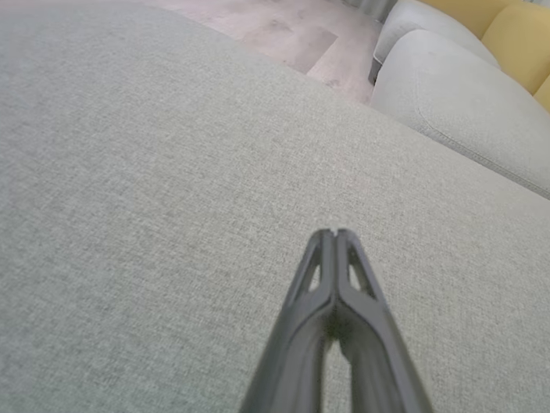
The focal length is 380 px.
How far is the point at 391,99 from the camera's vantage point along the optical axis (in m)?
0.838

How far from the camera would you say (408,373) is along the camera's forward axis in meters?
0.061

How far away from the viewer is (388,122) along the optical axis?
41.9 centimetres

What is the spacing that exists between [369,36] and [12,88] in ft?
8.992

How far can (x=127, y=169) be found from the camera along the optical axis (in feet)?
0.710

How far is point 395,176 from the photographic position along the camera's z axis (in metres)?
0.303

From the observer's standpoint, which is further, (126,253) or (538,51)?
(538,51)

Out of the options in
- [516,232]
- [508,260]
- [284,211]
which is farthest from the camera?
[516,232]

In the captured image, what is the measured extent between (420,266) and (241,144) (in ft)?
0.470

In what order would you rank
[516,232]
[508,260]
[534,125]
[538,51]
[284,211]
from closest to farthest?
[284,211] < [508,260] < [516,232] < [534,125] < [538,51]

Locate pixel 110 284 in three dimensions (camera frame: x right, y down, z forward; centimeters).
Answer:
(-6.7, 3.2, 16.8)

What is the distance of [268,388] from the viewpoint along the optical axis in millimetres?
61

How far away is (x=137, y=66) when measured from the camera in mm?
307

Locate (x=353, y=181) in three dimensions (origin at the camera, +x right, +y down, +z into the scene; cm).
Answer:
(5.8, -1.9, 27.8)

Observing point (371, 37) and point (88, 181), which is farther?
point (371, 37)

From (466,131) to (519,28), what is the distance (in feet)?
5.688

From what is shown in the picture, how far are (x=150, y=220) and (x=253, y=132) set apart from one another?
114mm

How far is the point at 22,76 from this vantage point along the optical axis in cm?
25.4

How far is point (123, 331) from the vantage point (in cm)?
15.6

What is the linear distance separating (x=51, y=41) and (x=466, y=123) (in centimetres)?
60.2

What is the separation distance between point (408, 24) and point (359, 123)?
1564 mm

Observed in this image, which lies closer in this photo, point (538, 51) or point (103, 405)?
point (103, 405)

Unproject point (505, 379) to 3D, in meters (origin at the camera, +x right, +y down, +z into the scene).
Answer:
(0.124, 0.094, 0.188)
